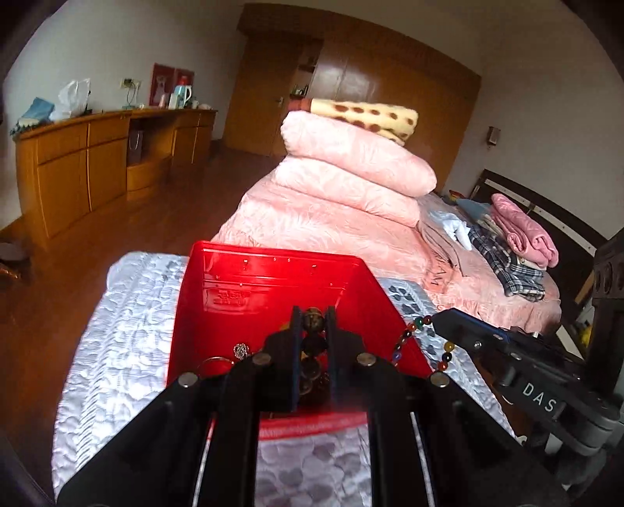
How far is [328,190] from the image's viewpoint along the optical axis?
2.942 feet

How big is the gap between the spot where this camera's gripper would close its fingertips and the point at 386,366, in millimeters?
62

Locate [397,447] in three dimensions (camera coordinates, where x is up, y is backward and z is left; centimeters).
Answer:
(-4.8, -4.3, -2.1)

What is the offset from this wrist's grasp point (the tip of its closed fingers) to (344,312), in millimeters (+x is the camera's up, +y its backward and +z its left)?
(-57, -251, -50)

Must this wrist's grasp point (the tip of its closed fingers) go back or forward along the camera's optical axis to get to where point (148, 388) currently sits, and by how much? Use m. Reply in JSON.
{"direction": "forward", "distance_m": 0.037}

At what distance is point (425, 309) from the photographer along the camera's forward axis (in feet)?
1.363

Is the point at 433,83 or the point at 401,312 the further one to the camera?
the point at 433,83

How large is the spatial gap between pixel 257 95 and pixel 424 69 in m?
2.555

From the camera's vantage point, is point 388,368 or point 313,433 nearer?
point 388,368

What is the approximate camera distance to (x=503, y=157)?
1.894 metres

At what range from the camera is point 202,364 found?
0.720 feet

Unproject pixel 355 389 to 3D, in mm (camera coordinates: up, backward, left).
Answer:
(-45, -71, -14)

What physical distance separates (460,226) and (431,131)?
8.485 ft

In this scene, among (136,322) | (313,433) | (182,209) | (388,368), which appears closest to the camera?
(388,368)

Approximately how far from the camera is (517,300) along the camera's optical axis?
0.824 m

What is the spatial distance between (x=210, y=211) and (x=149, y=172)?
642 mm

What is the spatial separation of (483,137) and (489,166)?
1.671 ft

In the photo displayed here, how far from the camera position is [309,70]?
2.682 metres

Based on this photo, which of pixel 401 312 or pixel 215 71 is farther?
pixel 215 71

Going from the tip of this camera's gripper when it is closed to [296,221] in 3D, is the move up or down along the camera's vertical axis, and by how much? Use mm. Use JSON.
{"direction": "up", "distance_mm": 145}

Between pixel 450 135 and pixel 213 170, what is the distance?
3226 millimetres

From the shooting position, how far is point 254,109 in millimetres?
3209

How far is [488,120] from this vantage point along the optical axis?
2156 mm

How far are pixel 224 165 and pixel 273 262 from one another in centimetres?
274.1

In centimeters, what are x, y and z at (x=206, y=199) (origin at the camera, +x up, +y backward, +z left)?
(44.9, -172.7, 85.2)

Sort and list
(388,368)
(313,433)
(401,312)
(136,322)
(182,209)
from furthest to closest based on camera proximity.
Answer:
(182,209)
(401,312)
(136,322)
(313,433)
(388,368)

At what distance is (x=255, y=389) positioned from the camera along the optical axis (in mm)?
64
